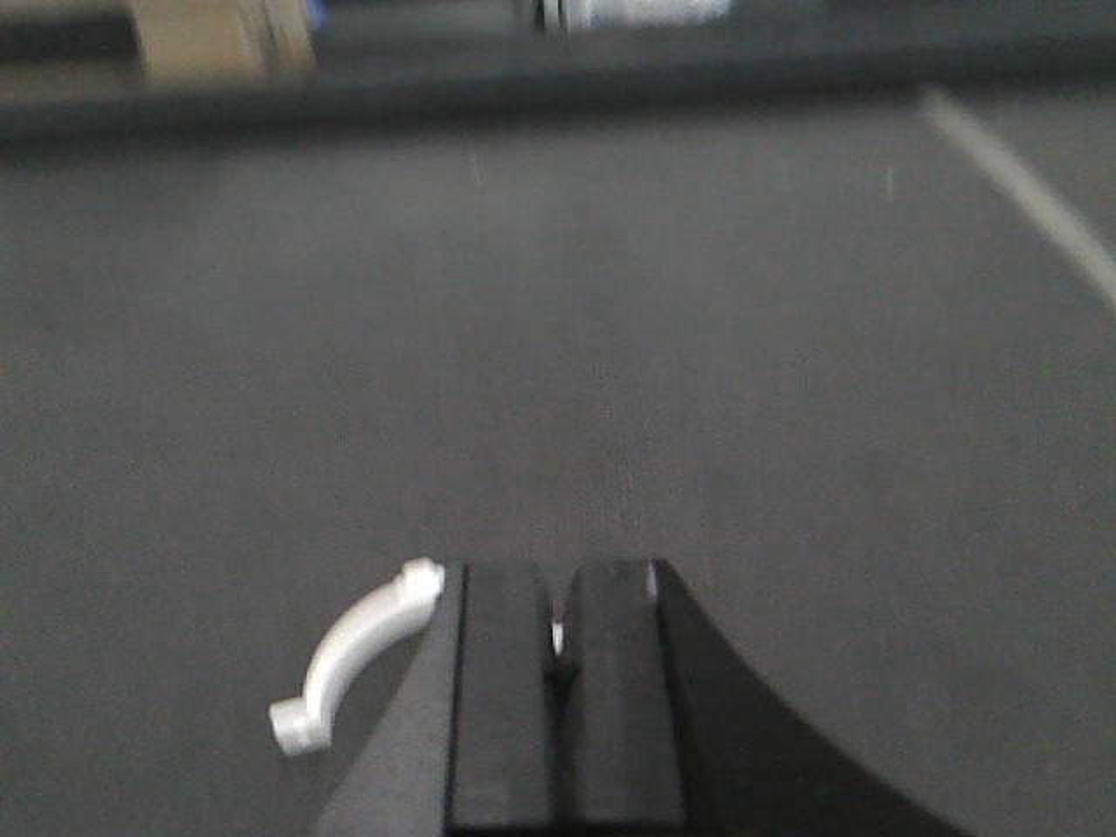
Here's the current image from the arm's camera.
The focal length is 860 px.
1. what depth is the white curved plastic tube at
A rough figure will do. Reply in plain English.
About 45 cm.
